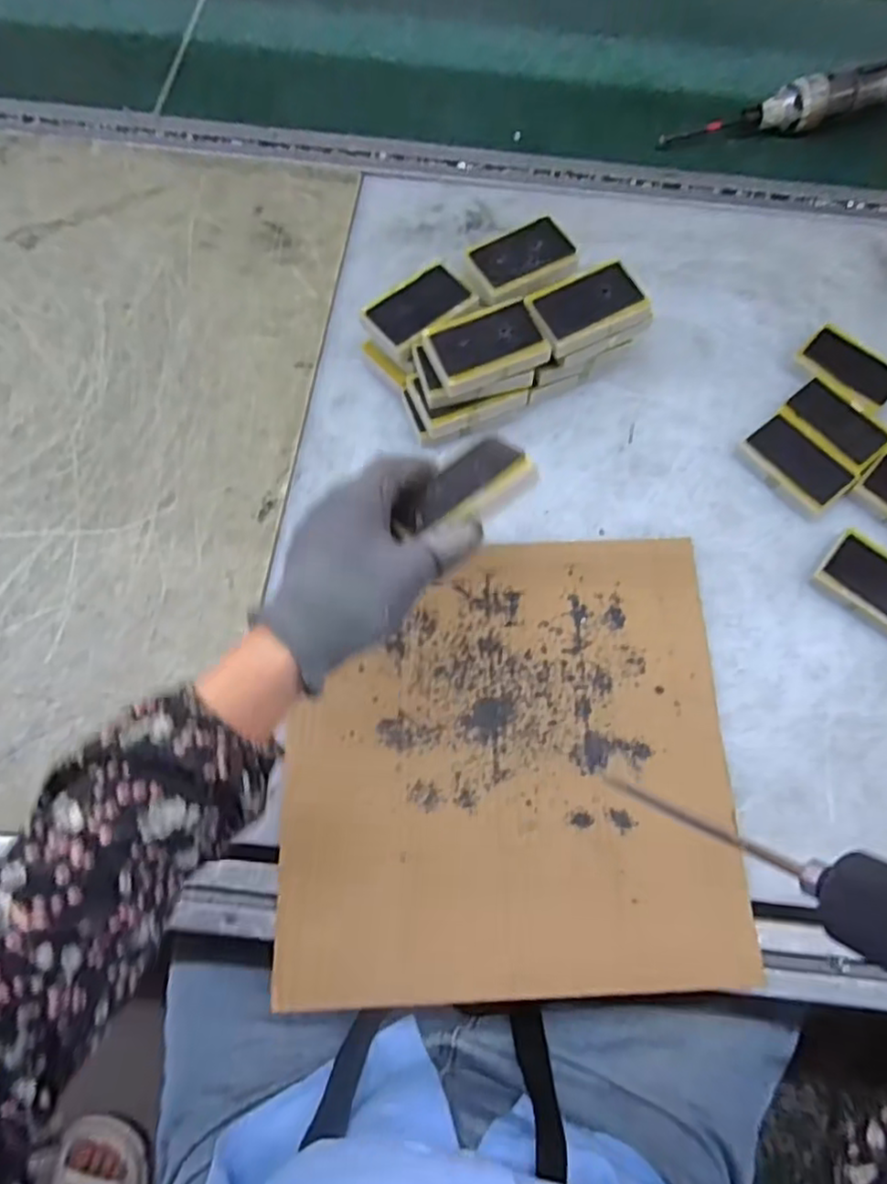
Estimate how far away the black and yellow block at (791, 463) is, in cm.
51.4
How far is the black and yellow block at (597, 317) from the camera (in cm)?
49.1
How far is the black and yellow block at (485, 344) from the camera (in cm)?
47.6
